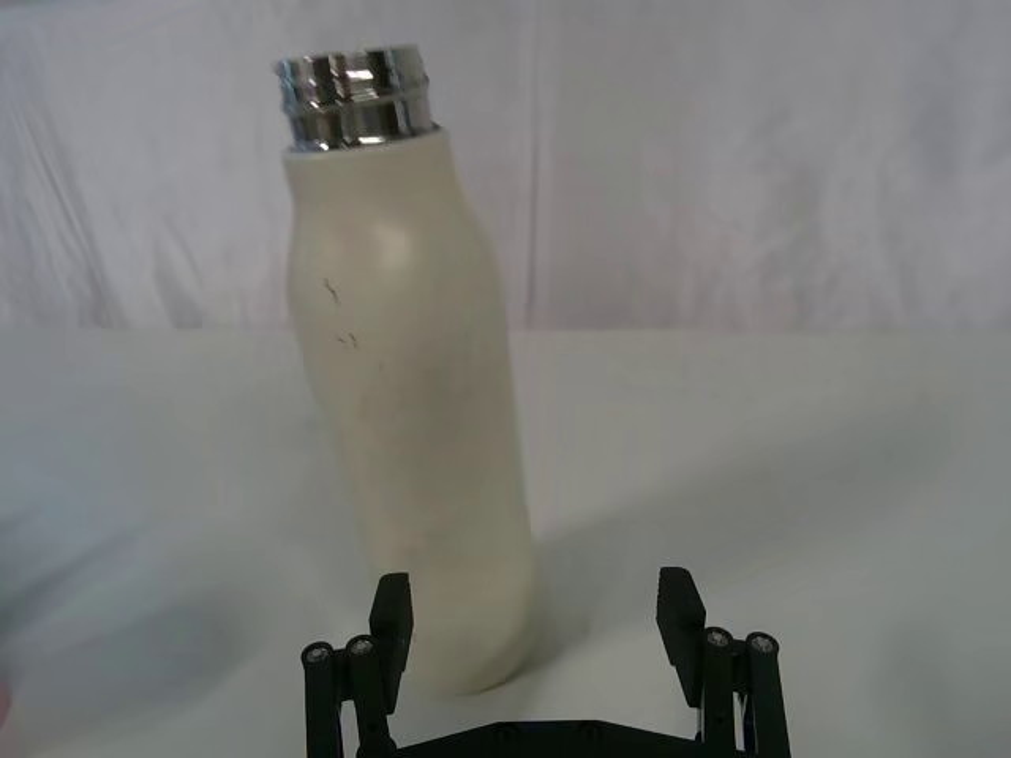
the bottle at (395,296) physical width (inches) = 2.4
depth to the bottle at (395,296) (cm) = 16.6
